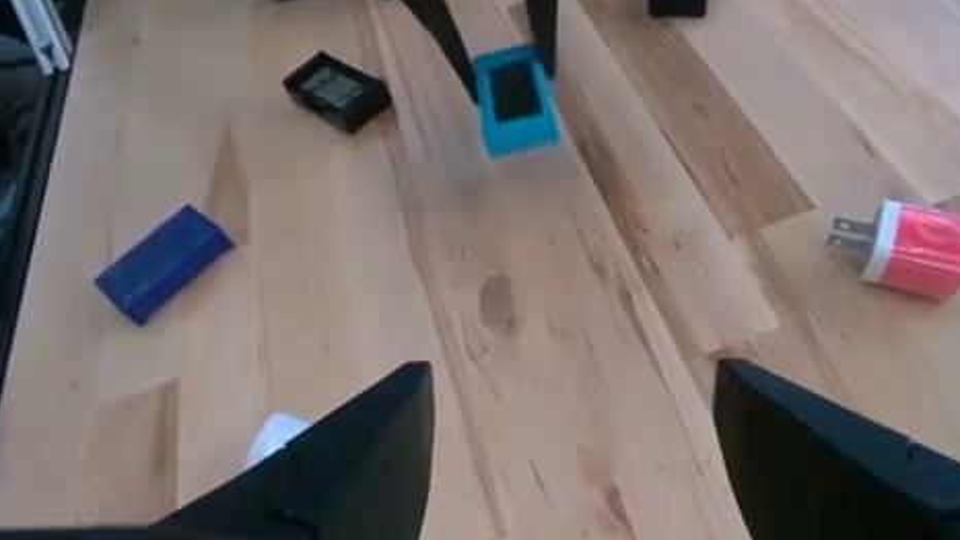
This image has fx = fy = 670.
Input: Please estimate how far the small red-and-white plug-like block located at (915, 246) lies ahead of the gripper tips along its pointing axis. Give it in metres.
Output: 0.147 metres
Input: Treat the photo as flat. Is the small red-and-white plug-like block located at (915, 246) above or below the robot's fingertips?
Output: above
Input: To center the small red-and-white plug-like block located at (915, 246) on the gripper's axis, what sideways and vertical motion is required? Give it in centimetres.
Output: right: 13.9 centimetres / down: 2.6 centimetres
